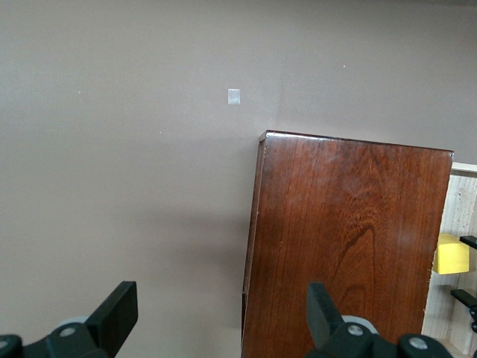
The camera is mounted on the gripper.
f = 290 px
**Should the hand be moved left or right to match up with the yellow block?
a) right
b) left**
a

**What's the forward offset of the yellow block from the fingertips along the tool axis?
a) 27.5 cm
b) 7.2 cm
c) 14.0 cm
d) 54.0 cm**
a

